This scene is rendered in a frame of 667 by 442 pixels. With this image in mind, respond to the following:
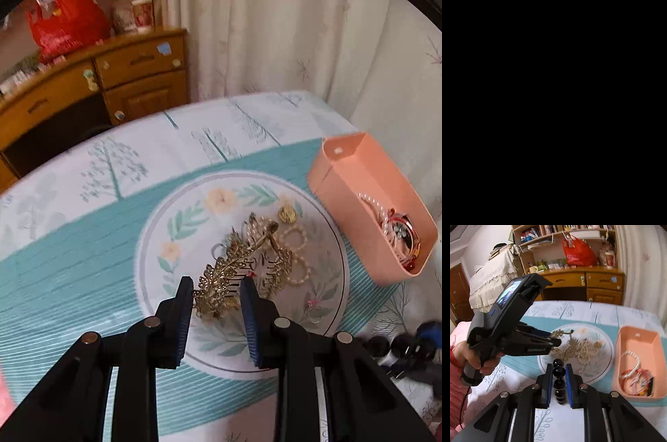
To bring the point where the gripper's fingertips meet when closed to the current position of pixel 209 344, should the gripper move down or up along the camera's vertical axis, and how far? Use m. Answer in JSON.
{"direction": "down", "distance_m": 0.055}

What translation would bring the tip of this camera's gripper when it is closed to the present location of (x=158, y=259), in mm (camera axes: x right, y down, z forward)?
(-49, -8, 46)

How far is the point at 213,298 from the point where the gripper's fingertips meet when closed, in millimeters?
30

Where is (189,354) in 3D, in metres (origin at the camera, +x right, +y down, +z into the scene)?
(-0.024, 0.102, 0.137)

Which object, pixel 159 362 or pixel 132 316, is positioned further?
pixel 132 316

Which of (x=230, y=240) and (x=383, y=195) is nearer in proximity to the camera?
(x=230, y=240)

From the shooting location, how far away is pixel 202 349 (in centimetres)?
14.0

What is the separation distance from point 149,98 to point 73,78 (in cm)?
32.6

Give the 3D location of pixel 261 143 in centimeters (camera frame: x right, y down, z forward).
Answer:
(5.2, -10.0, 25.6)

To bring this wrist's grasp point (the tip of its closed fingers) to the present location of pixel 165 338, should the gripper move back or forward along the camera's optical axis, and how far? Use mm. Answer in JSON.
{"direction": "back", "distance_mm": 58}

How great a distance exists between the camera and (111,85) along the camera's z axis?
56.2 centimetres

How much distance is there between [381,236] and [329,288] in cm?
6.9

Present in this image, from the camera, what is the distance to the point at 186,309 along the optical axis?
9.7 cm

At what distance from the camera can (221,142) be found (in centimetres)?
25.1

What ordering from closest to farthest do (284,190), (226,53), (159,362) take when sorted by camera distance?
(159,362)
(284,190)
(226,53)

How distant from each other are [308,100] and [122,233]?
40.8cm

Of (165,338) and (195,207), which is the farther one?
(195,207)

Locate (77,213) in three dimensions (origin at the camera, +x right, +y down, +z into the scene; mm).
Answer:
(-158, -9, 191)

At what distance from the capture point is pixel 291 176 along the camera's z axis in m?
0.231

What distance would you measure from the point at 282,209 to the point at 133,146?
19.9 centimetres

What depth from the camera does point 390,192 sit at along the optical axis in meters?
0.221

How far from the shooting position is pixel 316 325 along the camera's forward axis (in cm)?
15.1

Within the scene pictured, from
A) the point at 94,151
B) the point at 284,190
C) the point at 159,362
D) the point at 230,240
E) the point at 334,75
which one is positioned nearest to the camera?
the point at 159,362

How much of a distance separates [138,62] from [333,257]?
2.648ft

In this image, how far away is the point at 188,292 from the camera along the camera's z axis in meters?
0.106

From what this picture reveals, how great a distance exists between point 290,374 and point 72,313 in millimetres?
185

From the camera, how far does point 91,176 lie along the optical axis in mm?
218
